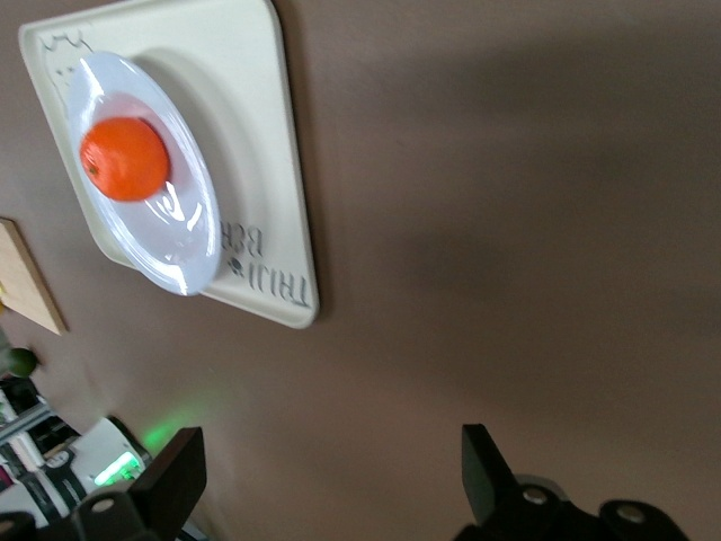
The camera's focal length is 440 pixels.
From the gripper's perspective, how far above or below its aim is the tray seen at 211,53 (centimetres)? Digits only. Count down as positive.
-20
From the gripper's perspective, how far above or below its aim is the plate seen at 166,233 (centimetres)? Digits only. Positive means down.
-7
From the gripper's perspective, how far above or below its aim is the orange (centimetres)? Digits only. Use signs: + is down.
-13
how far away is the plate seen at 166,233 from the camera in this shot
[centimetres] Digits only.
47
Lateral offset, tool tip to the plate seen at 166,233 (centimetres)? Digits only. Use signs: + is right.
-20
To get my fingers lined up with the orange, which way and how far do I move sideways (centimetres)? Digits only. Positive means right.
-19
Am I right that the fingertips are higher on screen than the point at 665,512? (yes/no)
Yes.
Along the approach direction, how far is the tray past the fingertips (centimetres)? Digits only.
18
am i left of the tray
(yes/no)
No.
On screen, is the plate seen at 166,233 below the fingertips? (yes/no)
No.
